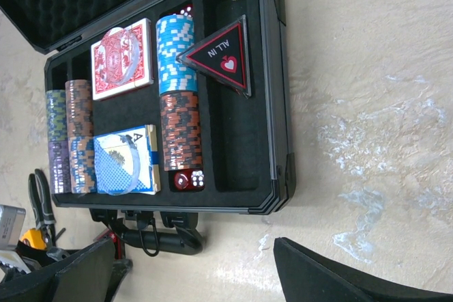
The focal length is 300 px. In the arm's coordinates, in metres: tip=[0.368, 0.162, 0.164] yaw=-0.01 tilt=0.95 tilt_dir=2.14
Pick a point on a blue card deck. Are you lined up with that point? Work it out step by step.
Blue card deck: at (125, 160)
Where the gripper would land if lowered straight down: (296, 209)
Offset right in the picture: about -0.148 m
Offset up in the picture: about 0.047 m
Picture right, in the arm's axes = (cos(yaw), sin(yaw)) = (cos(-0.01), sin(-0.01)) = (1.000, -0.010)
Picture up, in the arm's axes = (-sin(yaw), cos(yaw)) = (0.010, 1.000)
Move = offset right * picture right + offset up * picture up = -0.148 * (1.000, -0.010) + 0.047 * (0.010, 1.000) = (-0.148, 0.048) m
Goal = tip + move = (0.368, 0.162) + (-0.148, 0.048) = (0.220, 0.210) m
Distance to move = sqrt((-0.148)^2 + 0.048^2) = 0.156 m
Lined up (within 0.02 m)? 0.156 >= 0.02, so no
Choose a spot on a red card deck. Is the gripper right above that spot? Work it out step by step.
Red card deck: at (123, 57)
Where the gripper would land if lowered straight down: (296, 209)
Offset right in the picture: about -0.152 m
Offset up in the picture: about 0.152 m
Picture right, in the arm's axes = (cos(yaw), sin(yaw)) = (cos(-0.01), sin(-0.01)) = (1.000, -0.010)
Picture up, in the arm's axes = (-sin(yaw), cos(yaw)) = (0.010, 1.000)
Move = offset right * picture right + offset up * picture up = -0.152 * (1.000, -0.010) + 0.152 * (0.010, 1.000) = (-0.150, 0.154) m
Goal = tip + move = (0.368, 0.162) + (-0.150, 0.154) = (0.218, 0.316) m
Distance to move = sqrt((-0.150)^2 + 0.154^2) = 0.215 m
Lined up (within 0.02 m)? 0.215 >= 0.02, so no
